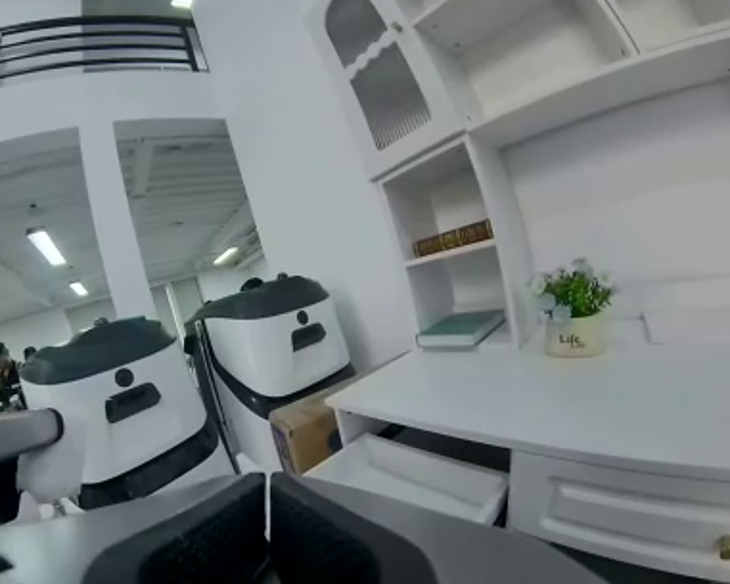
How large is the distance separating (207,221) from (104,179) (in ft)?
9.45

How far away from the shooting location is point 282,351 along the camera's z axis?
0.96m

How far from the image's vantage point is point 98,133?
3.839 feet

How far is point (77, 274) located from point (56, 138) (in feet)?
10.25

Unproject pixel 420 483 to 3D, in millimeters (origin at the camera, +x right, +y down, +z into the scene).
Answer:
(137, 387, 544)

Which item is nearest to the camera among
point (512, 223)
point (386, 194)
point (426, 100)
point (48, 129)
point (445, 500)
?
point (445, 500)

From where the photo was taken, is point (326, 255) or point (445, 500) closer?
point (445, 500)

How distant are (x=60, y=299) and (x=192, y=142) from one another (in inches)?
136.00

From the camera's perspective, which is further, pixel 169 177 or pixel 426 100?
pixel 169 177

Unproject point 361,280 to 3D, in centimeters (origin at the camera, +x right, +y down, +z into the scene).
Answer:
(-1.5, -5.1, 130.5)

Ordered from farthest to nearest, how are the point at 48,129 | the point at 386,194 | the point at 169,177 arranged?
the point at 169,177 → the point at 48,129 → the point at 386,194

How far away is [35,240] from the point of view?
1586 mm

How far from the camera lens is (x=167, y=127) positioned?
1587 mm

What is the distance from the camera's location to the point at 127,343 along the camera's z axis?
2.024 ft

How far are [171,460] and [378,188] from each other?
39.40 inches

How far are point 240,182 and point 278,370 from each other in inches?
124.99

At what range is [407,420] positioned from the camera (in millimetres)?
478

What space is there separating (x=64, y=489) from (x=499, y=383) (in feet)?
2.03

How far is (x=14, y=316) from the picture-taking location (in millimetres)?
2352

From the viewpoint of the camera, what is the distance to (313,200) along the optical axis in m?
1.40

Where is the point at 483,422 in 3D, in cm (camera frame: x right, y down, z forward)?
(18.7, 18.6, 41.8)

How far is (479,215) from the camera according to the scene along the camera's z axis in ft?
3.03

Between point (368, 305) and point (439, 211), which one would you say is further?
point (368, 305)
